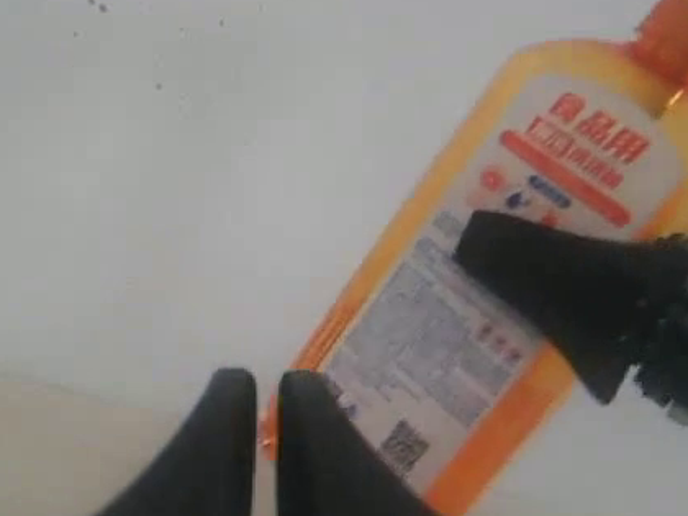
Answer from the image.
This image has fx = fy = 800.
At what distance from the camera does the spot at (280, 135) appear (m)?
0.569m
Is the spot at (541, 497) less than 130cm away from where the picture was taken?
yes
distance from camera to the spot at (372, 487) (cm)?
8.4cm
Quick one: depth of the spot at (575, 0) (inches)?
21.7in
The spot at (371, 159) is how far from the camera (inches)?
23.0in
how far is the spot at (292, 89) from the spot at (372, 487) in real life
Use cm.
49.4cm
